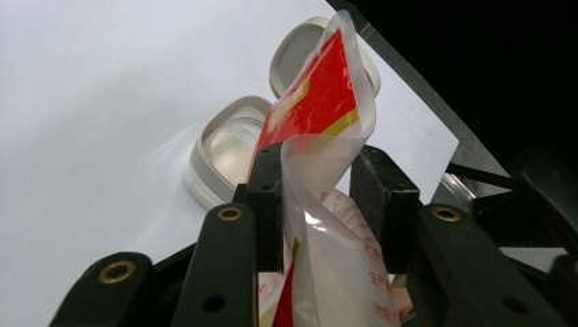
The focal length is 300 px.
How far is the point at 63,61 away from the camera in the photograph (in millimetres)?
277

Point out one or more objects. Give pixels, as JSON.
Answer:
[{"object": "packet", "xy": [321, 108]}]

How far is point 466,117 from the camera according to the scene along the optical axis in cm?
126.6

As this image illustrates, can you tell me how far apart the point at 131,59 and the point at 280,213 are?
0.299 metres

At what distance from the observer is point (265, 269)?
0.085 metres

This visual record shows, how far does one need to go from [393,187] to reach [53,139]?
294 millimetres

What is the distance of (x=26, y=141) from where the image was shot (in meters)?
0.248

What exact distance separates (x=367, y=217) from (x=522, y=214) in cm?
49.6

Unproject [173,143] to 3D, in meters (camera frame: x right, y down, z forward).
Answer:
(-0.116, -0.020, 0.297)

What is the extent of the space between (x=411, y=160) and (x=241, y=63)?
0.876 ft

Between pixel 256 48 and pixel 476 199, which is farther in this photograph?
pixel 476 199

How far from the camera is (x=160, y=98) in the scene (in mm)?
304

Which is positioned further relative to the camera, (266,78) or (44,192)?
(266,78)

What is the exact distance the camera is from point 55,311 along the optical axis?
0.226 m

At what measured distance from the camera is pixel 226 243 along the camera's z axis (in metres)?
0.064

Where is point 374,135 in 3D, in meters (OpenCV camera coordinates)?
(0.117, -0.039, 0.406)

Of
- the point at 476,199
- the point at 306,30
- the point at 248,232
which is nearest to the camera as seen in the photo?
the point at 248,232

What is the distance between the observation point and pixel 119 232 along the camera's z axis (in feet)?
0.841
